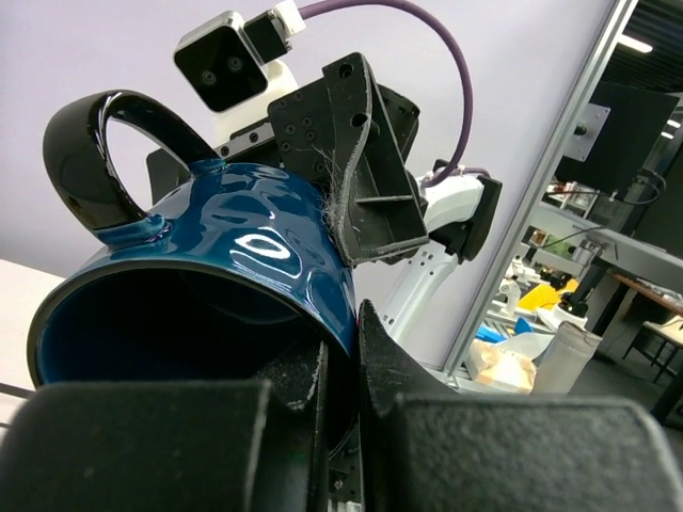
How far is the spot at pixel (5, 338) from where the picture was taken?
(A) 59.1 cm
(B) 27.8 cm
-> (A) 59.1 cm
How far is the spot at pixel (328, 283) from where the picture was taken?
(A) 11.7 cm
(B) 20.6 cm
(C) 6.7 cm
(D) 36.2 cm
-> (A) 11.7 cm
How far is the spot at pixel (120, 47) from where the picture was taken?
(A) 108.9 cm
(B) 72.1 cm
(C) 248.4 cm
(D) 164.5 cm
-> (B) 72.1 cm
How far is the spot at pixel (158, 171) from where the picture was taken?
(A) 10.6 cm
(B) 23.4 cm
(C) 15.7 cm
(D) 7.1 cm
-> (B) 23.4 cm
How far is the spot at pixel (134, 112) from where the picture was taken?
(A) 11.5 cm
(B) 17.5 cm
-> (A) 11.5 cm
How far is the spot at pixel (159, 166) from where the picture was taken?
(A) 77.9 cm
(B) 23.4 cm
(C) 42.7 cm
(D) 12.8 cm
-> (B) 23.4 cm
